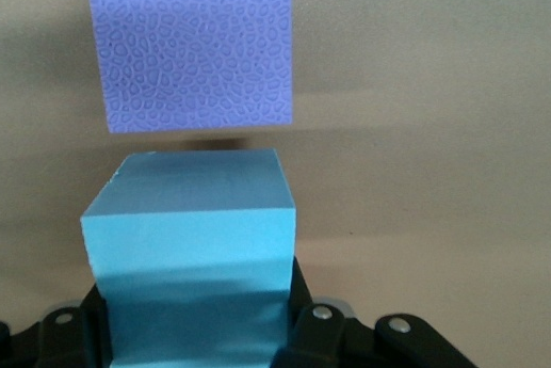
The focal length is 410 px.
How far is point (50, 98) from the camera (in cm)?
19.2
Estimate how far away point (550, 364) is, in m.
0.245
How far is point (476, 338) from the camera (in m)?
0.239
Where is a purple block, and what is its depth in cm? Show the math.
Position in the image: (190, 26)
Opposite edges: (95, 35), (291, 24)
Size in pixels = sqrt((291 - 95)**2 + (35 - 24)**2) = 196 px
Actual size ~ 5.9 cm
Distance = focal length * actual size / size in pixels = 410 * 5.9 / 196 = 12.3 cm
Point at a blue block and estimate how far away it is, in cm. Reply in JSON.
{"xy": [191, 265], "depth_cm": 12.3}
